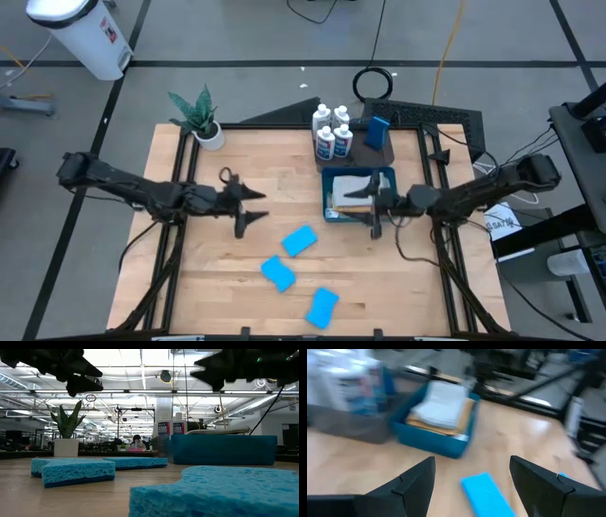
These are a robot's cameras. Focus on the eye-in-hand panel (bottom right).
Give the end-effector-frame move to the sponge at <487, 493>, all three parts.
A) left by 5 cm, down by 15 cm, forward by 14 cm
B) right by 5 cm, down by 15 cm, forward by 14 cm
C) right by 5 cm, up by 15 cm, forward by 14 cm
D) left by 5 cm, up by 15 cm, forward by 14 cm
B
